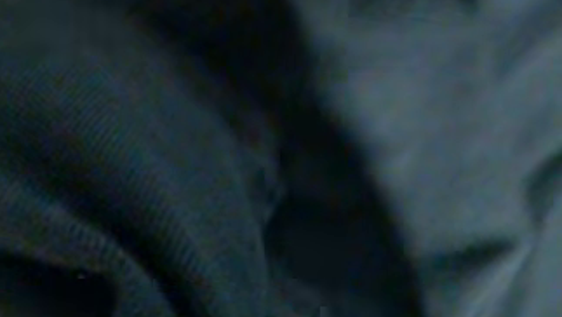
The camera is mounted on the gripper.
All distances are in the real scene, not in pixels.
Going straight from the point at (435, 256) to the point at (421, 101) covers 6.6 cm.
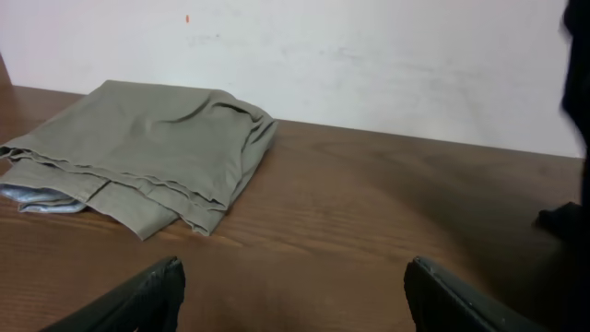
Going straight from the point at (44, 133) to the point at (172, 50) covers 28.4 cm.
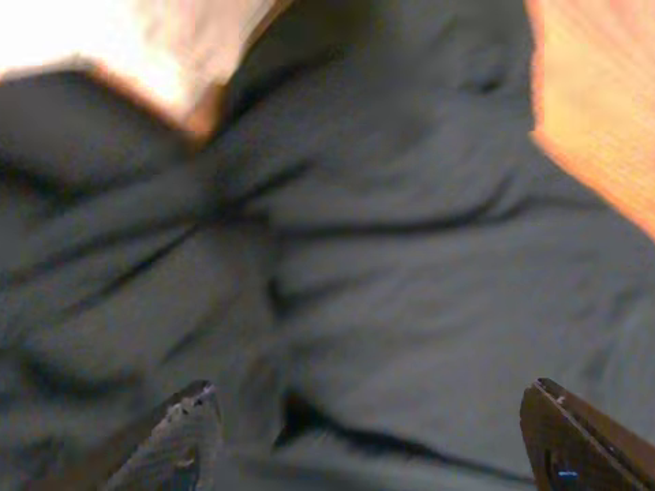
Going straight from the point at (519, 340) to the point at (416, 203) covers 13.8 cm.
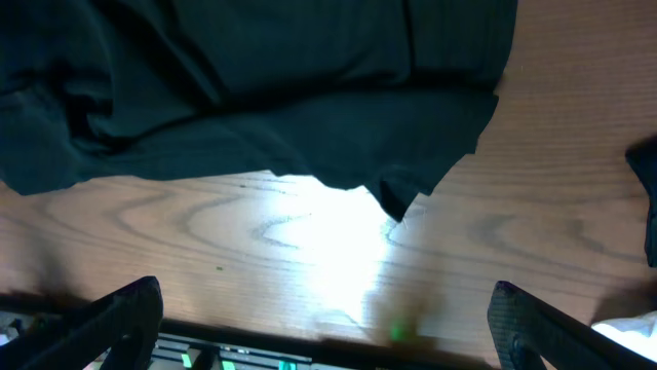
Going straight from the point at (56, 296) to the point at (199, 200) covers 33.4 cm.
